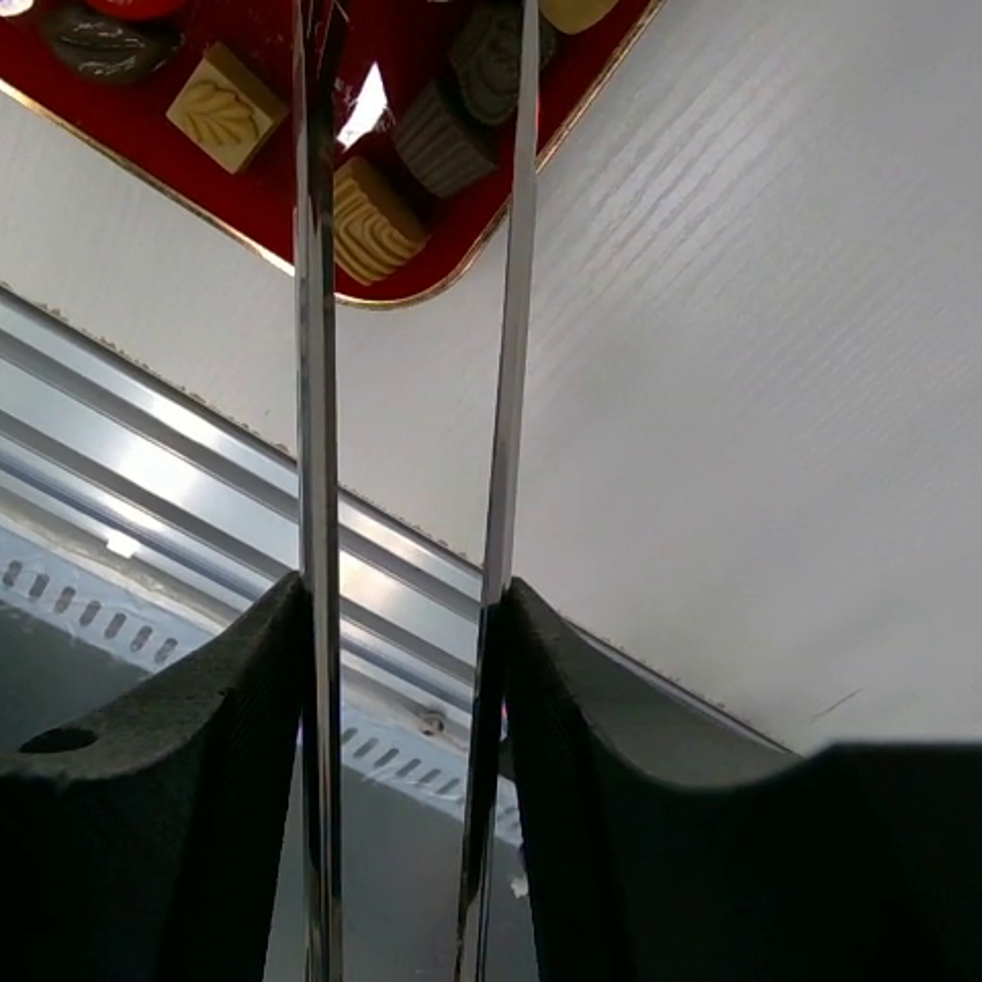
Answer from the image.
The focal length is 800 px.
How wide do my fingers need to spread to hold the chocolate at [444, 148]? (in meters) Around 0.023 meters across.
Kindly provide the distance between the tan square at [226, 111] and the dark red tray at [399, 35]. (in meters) Straight line: 0.045 meters.
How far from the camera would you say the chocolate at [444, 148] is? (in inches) Somewhere near 7.5 inches.
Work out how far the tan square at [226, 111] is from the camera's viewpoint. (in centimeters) Its depth is about 19.1 centimeters.
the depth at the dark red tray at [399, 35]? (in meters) The camera is 0.191 meters from the dark red tray at [399, 35].
